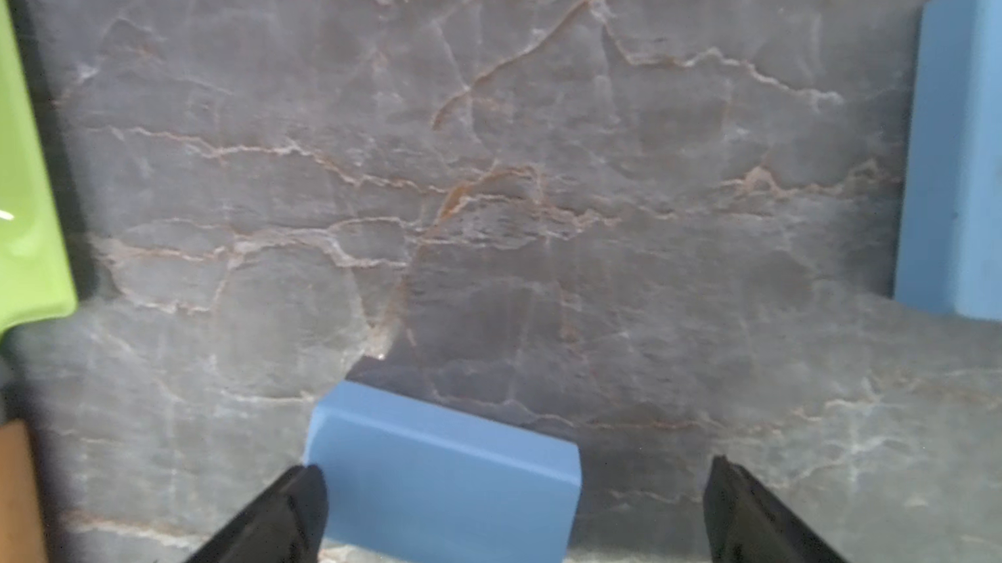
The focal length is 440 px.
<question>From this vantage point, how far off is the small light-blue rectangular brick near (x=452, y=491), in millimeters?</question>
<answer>96</answer>
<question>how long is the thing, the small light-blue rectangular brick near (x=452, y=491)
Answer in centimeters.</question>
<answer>6.0</answer>
